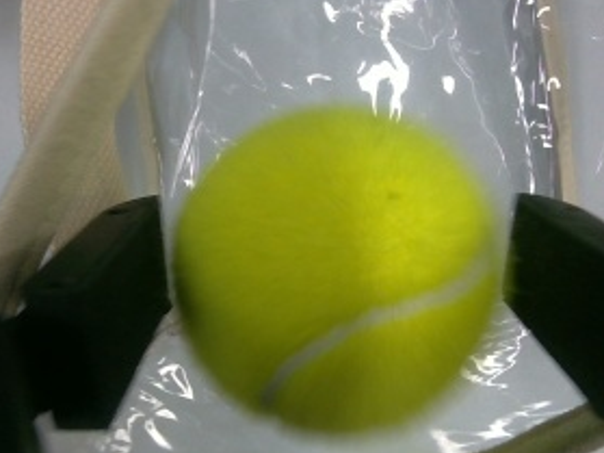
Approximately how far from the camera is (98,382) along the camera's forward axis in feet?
0.23

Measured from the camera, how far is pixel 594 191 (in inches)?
11.05

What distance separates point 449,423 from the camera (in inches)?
11.11

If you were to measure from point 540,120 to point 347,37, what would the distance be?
0.412 feet

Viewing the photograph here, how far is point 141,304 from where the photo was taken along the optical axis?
0.289 ft

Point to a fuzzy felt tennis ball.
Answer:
(336,267)

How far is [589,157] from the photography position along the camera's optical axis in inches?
11.09

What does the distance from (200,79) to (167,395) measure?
7.40 inches

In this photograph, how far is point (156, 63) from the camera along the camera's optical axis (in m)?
0.27

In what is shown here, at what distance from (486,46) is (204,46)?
0.17 meters

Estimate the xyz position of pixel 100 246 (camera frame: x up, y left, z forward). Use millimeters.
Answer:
(-3, 35, 80)

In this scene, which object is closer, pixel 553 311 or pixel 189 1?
pixel 553 311

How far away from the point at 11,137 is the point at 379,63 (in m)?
0.22

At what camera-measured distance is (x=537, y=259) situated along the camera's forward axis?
0.10 meters

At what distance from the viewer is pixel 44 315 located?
0.221 ft

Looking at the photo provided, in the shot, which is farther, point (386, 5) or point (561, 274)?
point (386, 5)

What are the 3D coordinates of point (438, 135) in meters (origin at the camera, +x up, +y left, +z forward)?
(0.054, -0.081, 0.281)

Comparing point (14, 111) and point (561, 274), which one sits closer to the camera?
point (561, 274)
